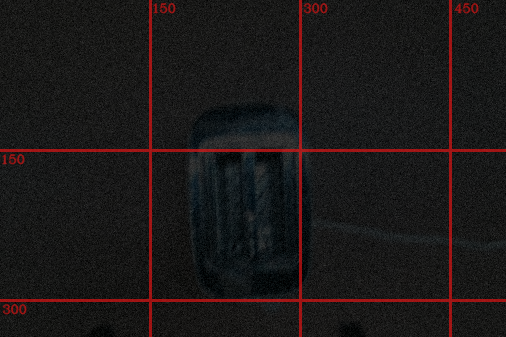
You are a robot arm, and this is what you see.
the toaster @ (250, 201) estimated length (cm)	24.8
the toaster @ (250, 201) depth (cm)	47.8
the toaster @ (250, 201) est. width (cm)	15.4
